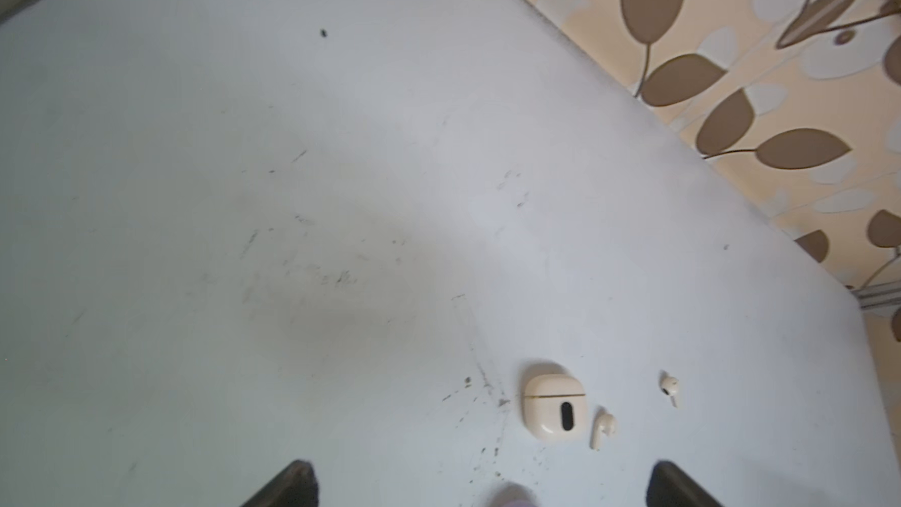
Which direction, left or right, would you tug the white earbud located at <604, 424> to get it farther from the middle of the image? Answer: Right.
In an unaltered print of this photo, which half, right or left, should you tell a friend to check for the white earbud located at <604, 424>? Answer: Right.
